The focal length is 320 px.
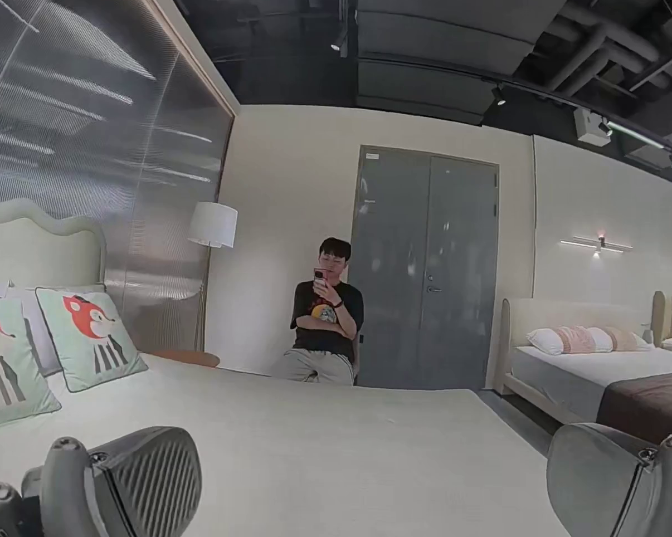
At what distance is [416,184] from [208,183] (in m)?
1.988

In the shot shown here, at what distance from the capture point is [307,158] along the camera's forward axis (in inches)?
118.32

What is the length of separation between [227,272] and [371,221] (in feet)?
4.809

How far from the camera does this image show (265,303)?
9.589 ft

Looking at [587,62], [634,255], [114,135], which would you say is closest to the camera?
[114,135]

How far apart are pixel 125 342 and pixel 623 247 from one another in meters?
4.554

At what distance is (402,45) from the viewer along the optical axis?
2.020 metres

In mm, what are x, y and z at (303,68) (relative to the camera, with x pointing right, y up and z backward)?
(-422, 2220, -3092)

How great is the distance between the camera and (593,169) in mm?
2773

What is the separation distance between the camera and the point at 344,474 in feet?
2.060

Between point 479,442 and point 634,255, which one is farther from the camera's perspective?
point 634,255

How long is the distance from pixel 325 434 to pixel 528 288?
278.0cm

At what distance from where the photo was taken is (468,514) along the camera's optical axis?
0.460 metres

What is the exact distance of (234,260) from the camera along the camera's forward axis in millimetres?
2970

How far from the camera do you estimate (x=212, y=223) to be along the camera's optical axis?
2204 mm

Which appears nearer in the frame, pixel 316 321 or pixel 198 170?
pixel 316 321

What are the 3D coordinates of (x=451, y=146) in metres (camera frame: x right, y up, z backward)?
(1.146, 1.256, -2.922)

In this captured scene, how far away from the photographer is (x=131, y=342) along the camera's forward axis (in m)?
1.161

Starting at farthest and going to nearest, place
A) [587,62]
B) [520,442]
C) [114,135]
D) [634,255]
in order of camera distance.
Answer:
[634,255]
[587,62]
[114,135]
[520,442]

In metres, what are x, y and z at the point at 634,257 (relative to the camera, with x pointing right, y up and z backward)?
(3.580, 0.157, -2.661)

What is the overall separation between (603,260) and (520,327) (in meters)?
1.456

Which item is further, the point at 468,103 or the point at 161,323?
the point at 468,103

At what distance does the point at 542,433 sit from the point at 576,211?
7.950ft
